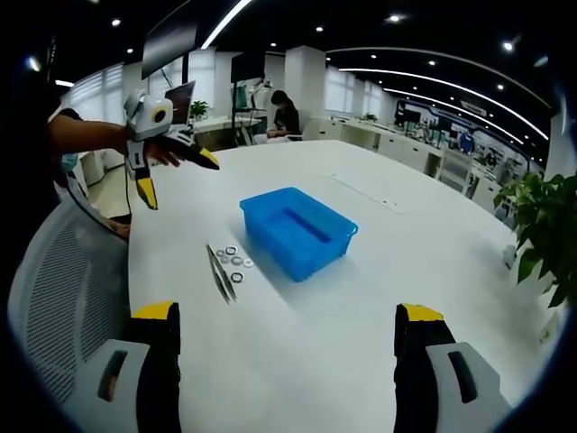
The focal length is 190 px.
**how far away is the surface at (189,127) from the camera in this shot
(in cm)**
The surface at (189,127) sits 73.9 cm from the camera.

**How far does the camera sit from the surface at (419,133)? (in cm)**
The distance from the camera to the surface at (419,133) is 355.7 cm.

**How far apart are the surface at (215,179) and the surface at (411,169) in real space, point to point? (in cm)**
distance from the surface at (215,179) to the surface at (411,169) is roughly 92.2 cm

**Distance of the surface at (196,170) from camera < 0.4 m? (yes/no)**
No

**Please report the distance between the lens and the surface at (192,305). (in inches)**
The distance from the camera to the surface at (192,305) is 8.0 in.

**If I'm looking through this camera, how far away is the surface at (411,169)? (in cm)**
Seen from the camera, the surface at (411,169) lies at a depth of 83.4 cm.

